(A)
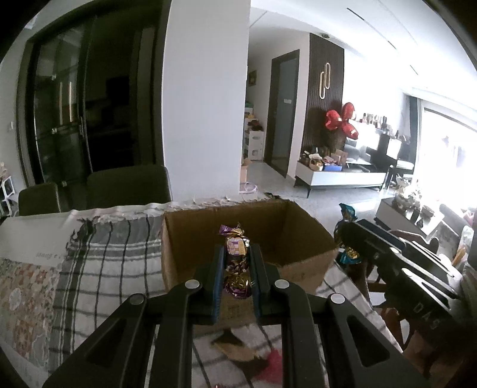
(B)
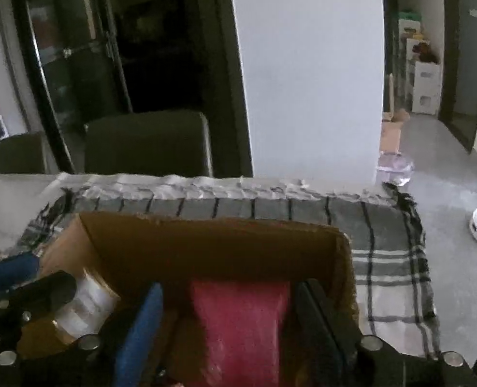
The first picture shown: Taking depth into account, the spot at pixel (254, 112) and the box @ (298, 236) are 389.8 cm apart.
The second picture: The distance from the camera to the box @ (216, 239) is 22.2 cm.
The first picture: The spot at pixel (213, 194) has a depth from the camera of 149.1 cm.
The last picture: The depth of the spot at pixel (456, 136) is 225.4 cm.
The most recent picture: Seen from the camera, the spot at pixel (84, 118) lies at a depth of 166.2 cm.
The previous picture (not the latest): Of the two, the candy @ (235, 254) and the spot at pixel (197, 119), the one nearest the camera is the candy @ (235, 254).
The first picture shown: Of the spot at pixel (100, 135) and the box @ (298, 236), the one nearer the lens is the box @ (298, 236).
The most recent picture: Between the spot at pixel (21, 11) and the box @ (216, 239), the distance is 210.0 cm.
